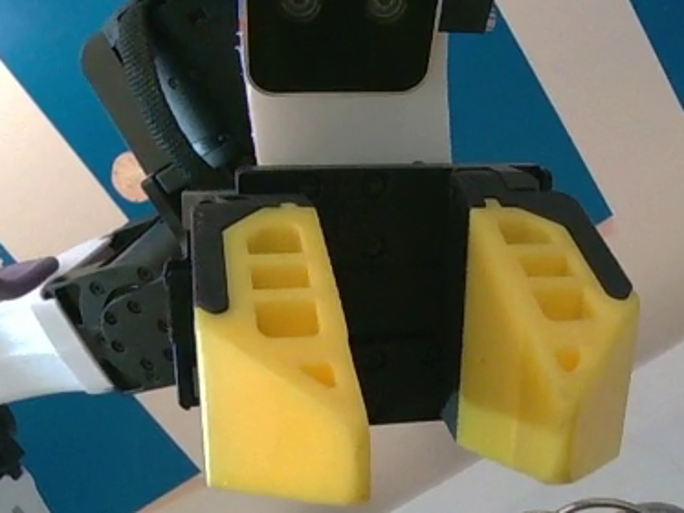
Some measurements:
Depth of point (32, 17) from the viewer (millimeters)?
Approximately 681 mm.
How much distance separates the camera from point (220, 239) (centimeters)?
14.3 cm or so.
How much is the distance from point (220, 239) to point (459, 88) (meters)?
About 0.604 m, straight-line.
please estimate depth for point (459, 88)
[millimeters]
709 mm from the camera.
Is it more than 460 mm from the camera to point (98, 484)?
Yes.
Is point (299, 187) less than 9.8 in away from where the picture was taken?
Yes.
